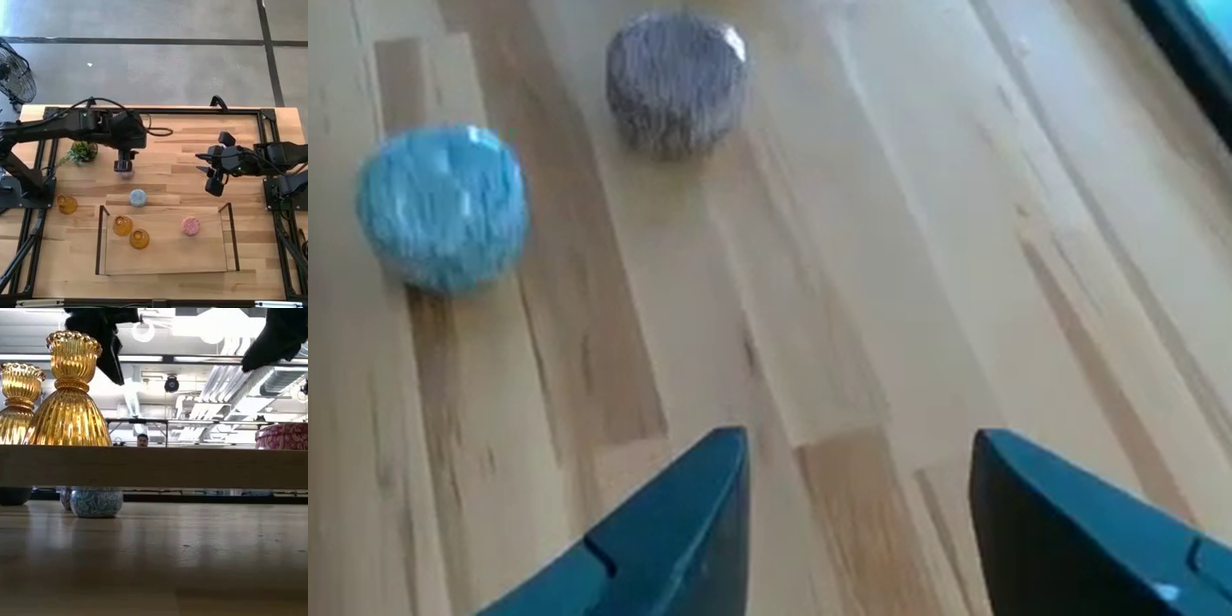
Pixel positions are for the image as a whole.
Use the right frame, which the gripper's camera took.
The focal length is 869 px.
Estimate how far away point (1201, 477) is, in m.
0.361
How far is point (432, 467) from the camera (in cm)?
32.0
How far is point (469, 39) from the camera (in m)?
0.425
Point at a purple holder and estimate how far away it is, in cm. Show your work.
Position in the image: (675, 84)
Endpoints: (675, 12), (675, 159)
Size in pixels = 159 - 12 = 147 px
True size ≈ 6.7 cm
Distance from the camera = focal length * true size / size in pixels = 869 * 6.7 / 147 = 39.6 cm
